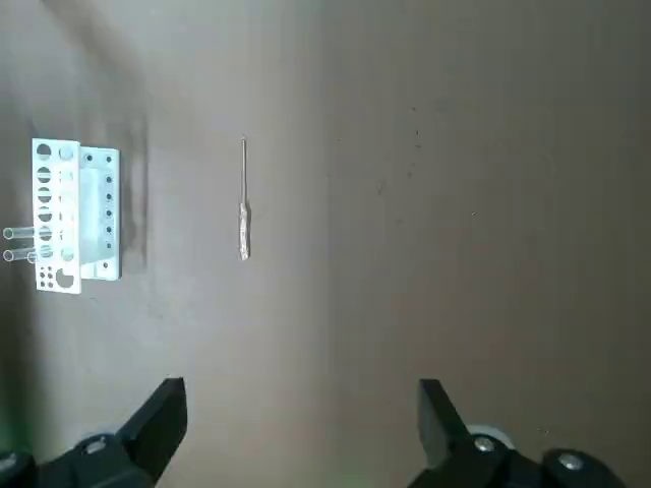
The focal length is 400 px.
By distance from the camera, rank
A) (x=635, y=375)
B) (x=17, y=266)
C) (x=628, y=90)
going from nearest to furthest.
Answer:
(x=628, y=90) → (x=635, y=375) → (x=17, y=266)

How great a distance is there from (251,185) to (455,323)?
38.8 cm

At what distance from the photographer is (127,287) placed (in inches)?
26.39

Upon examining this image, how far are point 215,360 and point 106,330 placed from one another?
0.202 meters

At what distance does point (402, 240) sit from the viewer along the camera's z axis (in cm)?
61.0

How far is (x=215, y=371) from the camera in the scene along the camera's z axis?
672 mm

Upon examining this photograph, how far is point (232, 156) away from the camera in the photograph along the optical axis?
0.622 metres

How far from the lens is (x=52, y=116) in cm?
64.6

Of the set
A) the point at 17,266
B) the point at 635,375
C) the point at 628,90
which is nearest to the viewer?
the point at 628,90

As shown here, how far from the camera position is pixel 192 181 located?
635 millimetres

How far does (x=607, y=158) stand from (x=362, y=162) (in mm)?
353

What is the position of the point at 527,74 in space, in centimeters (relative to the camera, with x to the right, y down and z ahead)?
(28.8, -24.6, 56.1)

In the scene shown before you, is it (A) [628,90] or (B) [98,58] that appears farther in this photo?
(B) [98,58]

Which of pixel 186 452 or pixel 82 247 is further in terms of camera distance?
pixel 186 452

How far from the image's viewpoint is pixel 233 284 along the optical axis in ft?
2.128

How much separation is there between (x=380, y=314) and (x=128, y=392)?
18.49 inches

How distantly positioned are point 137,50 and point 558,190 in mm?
681

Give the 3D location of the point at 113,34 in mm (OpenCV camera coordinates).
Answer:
(-338, -336, 619)

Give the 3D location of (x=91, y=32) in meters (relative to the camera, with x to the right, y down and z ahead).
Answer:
(-0.376, -0.341, 0.622)

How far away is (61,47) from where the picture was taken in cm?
63.1

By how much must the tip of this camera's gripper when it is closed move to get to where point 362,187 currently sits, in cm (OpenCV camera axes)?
(6.3, -14.4, 45.1)

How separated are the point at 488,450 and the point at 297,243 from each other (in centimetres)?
54.4

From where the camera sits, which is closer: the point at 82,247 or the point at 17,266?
the point at 82,247

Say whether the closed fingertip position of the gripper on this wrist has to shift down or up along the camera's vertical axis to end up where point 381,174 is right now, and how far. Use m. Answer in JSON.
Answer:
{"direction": "up", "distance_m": 0.163}

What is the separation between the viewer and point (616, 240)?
0.576m

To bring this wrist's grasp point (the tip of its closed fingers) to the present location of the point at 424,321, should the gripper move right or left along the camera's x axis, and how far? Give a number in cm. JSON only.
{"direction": "right", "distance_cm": 16.3}

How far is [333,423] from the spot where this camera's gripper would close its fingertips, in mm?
562
